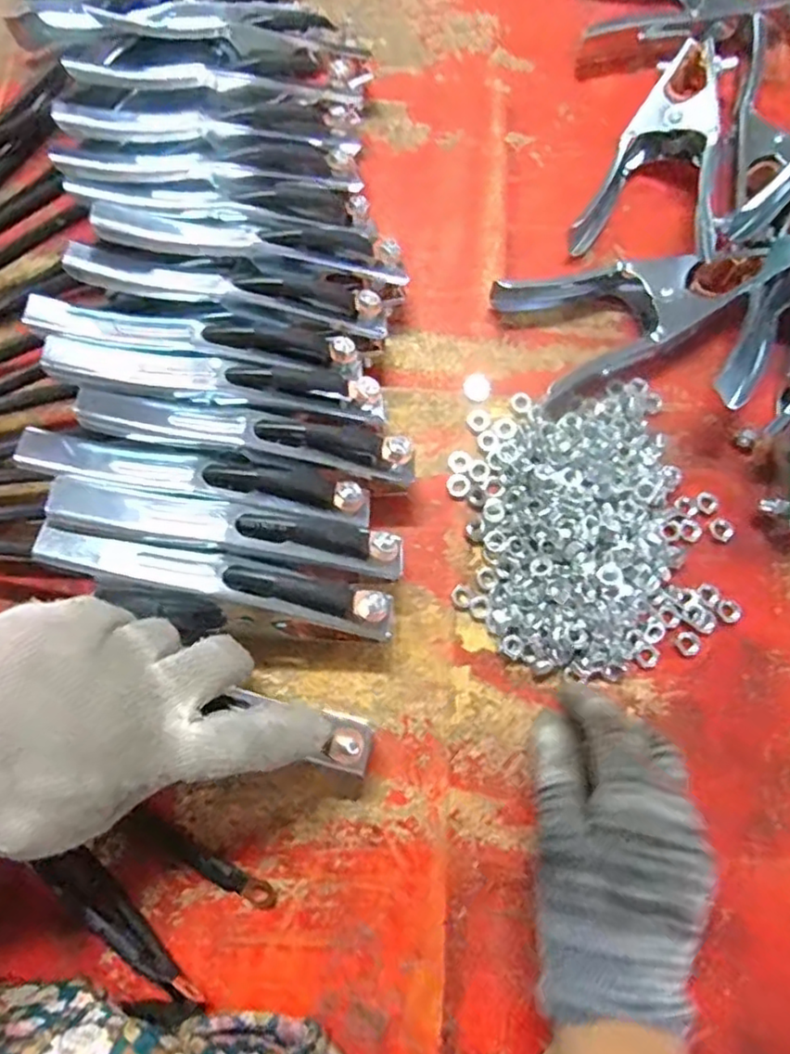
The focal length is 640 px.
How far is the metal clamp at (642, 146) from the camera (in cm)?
40.1
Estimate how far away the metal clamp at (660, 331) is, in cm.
38.3
